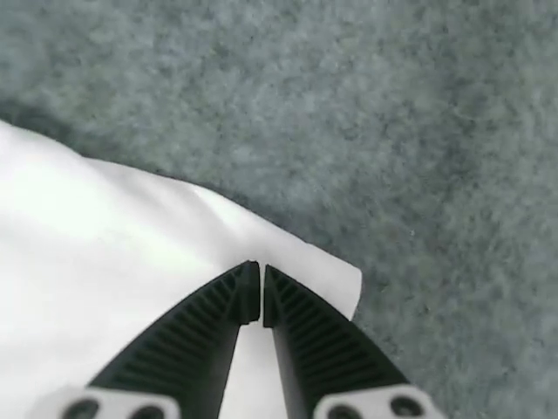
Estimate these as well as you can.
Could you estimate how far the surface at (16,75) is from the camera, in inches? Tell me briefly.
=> The surface at (16,75) sits 4.3 inches from the camera.
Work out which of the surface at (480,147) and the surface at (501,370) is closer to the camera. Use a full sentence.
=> Of the surface at (480,147) and the surface at (501,370), the camera is closer to the surface at (480,147).
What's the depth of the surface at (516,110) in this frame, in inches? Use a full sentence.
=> The distance from the camera to the surface at (516,110) is 5.4 inches.
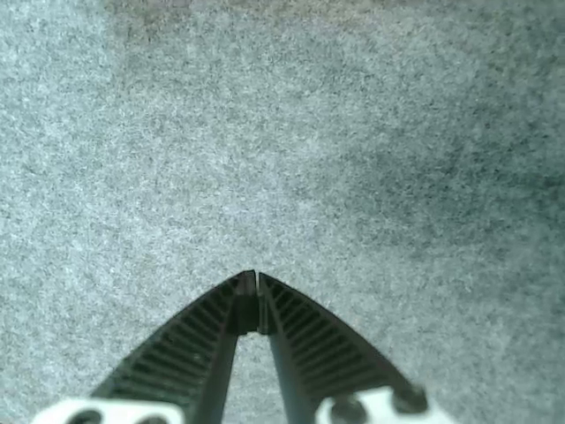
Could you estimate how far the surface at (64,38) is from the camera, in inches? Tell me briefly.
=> The surface at (64,38) sits 8.5 inches from the camera.
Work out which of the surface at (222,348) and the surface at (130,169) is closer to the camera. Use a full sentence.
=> Of the surface at (222,348) and the surface at (130,169), the camera is closer to the surface at (222,348).
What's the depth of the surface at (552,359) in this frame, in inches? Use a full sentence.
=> The distance from the camera to the surface at (552,359) is 7.4 inches.
